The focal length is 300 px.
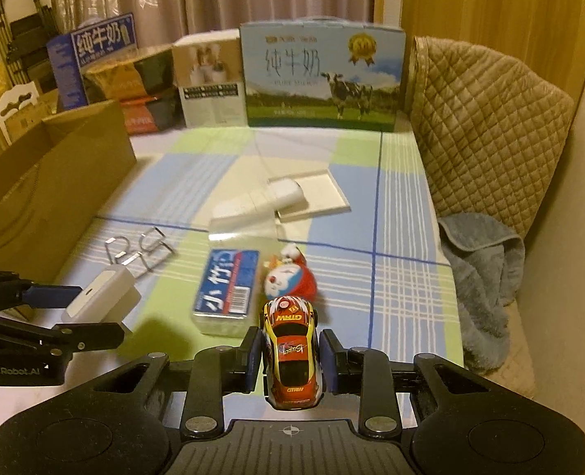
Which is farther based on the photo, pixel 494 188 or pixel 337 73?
pixel 494 188

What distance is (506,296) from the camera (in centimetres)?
60.9

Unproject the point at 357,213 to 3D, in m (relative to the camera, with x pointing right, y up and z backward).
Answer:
(0.080, 0.030, -0.375)

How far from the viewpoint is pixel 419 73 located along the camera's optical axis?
509 millimetres

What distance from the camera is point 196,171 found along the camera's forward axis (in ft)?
1.498

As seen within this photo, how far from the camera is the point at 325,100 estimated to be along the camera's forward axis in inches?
19.95

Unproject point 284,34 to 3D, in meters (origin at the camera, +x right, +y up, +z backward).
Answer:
(-0.012, 0.336, -0.426)

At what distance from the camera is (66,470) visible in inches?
1.22

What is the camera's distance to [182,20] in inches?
46.39

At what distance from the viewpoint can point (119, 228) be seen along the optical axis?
37.2cm

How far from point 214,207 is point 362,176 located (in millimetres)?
214

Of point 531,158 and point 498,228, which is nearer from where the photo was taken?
point 531,158

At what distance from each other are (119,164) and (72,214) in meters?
0.135

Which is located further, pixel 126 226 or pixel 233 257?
pixel 126 226

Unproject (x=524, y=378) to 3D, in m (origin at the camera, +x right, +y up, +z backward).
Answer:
(0.517, -0.298, -0.481)

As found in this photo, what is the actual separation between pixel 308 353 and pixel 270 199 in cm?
25.5

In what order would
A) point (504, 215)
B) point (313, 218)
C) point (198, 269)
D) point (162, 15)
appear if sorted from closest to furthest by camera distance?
point (198, 269) < point (313, 218) < point (504, 215) < point (162, 15)

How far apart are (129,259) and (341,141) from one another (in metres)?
0.384

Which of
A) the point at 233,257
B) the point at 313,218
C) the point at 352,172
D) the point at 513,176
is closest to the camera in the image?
the point at 233,257

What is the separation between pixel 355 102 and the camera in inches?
19.78

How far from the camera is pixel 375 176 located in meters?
0.432

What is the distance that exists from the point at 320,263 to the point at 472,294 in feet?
1.435

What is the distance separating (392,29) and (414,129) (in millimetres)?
239
